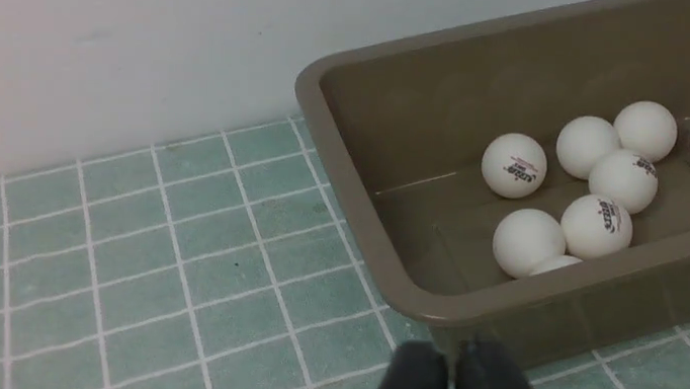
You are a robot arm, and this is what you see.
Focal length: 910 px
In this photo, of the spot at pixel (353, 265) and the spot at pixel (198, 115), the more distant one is the spot at pixel (198, 115).
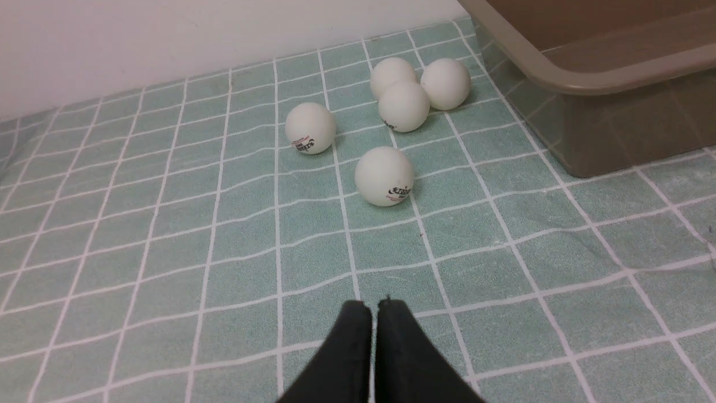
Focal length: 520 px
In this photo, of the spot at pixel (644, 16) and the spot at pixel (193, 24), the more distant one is the spot at pixel (193, 24).
